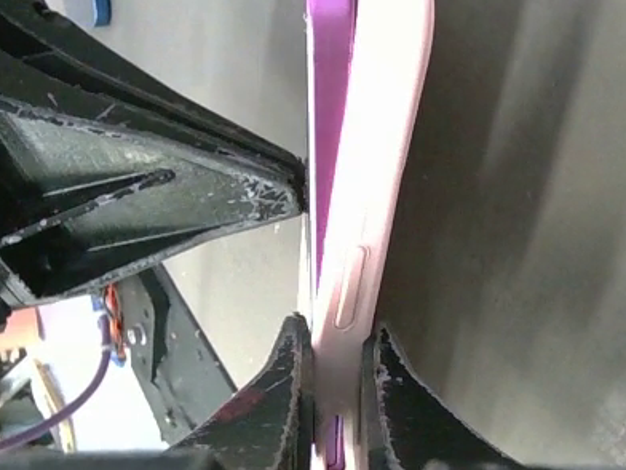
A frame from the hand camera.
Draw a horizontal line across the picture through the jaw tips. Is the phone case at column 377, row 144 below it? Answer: No
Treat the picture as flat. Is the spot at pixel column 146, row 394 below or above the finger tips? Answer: Below
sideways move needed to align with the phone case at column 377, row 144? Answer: Right: 7 millimetres
